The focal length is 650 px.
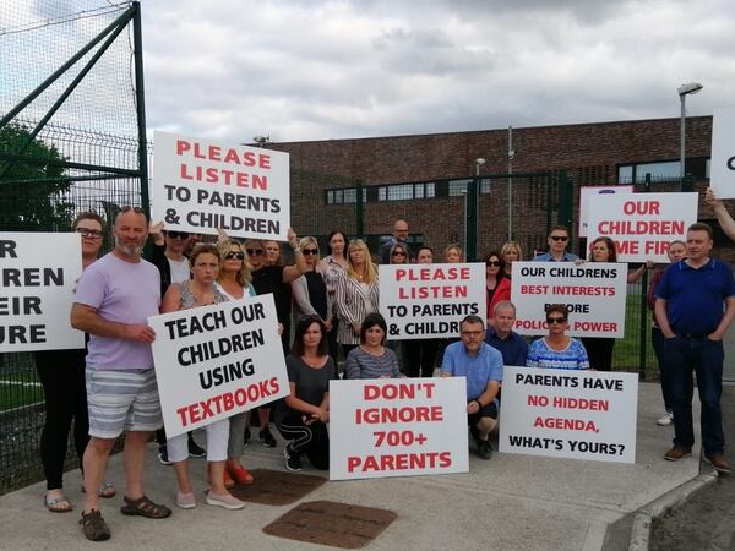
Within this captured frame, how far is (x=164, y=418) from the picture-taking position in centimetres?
413

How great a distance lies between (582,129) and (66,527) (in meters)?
32.8

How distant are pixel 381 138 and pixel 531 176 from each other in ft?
98.7

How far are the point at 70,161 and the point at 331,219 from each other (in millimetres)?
5056

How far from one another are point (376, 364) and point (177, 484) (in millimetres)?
1789

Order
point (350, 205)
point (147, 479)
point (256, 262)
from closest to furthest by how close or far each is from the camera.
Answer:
point (147, 479)
point (256, 262)
point (350, 205)

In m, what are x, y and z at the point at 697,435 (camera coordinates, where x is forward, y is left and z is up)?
(6.09, -3.14, -1.52)

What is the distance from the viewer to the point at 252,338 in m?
4.75

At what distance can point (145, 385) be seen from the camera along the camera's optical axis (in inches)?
162

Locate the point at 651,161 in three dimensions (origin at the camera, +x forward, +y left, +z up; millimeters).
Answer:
(31481, -13894, 5611)

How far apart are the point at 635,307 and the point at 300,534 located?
14622 millimetres

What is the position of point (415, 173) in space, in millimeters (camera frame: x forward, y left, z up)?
(37270, -2783, 5859)

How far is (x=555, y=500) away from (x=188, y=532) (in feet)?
8.19

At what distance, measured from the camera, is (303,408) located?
5145 millimetres

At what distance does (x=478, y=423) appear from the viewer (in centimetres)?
551

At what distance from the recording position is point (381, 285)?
6479mm

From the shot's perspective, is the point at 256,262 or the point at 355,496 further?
the point at 256,262

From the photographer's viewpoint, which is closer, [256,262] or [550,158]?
[256,262]

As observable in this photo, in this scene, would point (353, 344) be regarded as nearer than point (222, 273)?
No

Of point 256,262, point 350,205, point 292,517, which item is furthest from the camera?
point 350,205

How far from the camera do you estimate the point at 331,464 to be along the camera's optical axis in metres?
5.02

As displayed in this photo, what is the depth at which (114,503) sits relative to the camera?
457cm

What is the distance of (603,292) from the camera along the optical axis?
6.80 meters
